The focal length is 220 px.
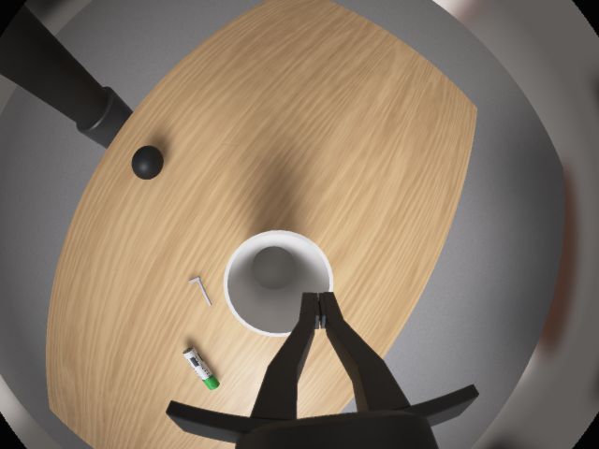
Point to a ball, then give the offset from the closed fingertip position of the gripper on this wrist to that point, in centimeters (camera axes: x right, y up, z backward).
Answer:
(147, 162), offset (-18.7, 11.5, -8.6)

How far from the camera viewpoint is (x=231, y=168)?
0.260 m

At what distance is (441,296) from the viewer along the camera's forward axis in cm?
129.4

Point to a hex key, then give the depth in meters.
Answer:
(201,287), 0.242 meters

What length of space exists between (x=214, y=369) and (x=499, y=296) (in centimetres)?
243.6

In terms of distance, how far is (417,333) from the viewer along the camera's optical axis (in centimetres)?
124.9

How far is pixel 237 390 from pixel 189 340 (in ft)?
0.331

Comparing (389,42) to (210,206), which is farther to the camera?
(389,42)

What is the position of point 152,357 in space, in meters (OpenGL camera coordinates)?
(-0.212, -0.191, -0.224)

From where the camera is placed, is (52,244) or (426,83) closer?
(426,83)

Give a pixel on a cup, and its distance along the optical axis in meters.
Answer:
(274,280), 0.256 meters

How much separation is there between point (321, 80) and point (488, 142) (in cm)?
229.1

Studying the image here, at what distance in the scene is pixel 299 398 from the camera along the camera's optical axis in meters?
0.254

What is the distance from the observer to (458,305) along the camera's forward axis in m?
1.322

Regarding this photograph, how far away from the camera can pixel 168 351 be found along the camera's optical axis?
0.756 feet

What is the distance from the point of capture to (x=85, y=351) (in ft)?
0.653

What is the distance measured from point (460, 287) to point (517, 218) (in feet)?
4.085

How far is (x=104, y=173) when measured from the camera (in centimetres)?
22.8

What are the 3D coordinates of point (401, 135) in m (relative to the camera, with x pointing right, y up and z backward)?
(0.163, 0.142, -0.303)

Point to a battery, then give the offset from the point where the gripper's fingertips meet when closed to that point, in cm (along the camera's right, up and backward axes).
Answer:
(200, 368), offset (-13.7, -14.2, -10.1)
